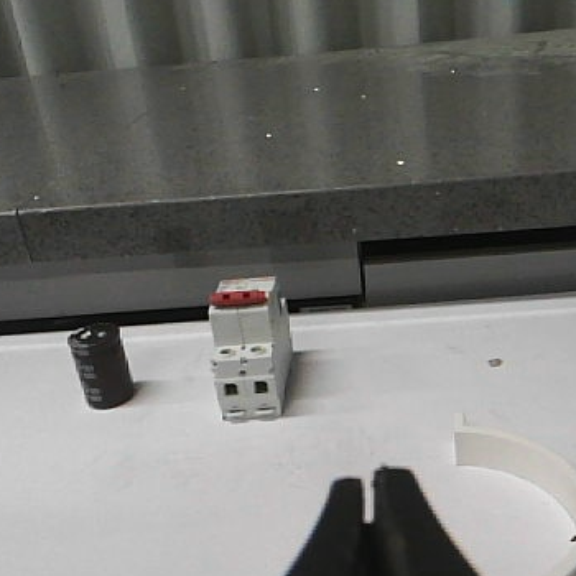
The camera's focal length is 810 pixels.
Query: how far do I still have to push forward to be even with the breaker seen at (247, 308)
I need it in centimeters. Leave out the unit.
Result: 34
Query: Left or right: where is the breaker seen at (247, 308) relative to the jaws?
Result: left
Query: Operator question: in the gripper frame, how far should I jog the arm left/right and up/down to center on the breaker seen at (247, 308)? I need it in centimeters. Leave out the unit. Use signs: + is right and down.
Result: [-7, 9]
